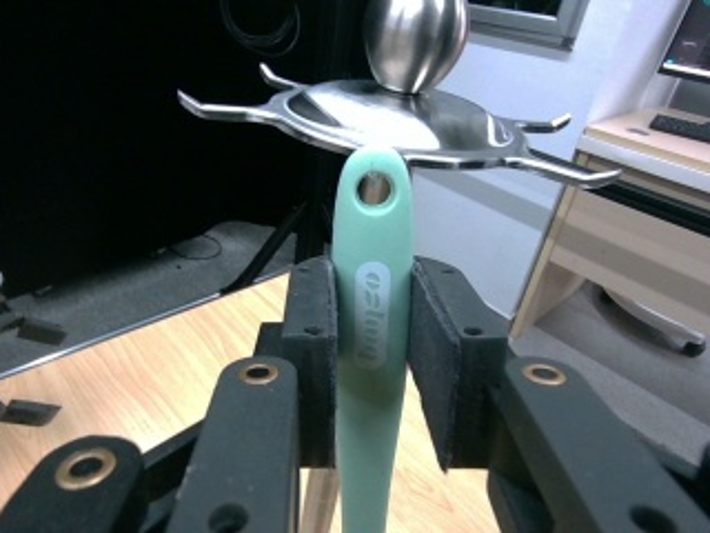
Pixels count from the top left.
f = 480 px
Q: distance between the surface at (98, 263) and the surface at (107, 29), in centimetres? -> 74 cm
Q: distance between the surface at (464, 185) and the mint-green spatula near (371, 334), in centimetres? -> 161 cm
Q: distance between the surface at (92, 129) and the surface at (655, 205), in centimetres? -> 146 cm
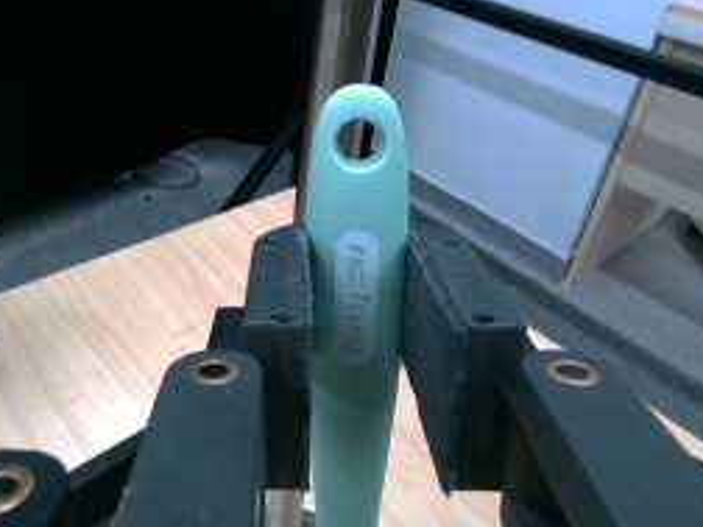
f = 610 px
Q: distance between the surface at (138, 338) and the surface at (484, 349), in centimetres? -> 53 cm
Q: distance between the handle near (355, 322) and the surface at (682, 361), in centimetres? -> 162 cm
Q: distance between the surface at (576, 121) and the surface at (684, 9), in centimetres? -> 33 cm
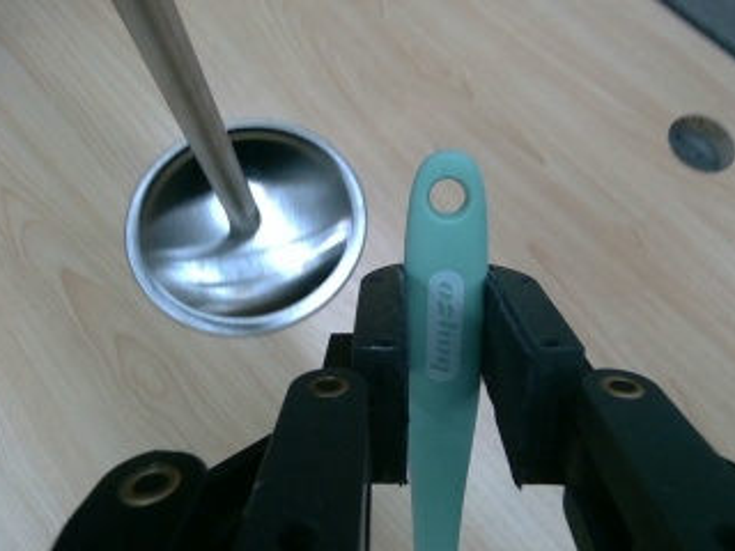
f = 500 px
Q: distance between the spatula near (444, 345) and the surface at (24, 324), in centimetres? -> 28 cm
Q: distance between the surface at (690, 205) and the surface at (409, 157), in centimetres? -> 19 cm
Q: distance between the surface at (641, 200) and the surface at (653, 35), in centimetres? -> 15 cm
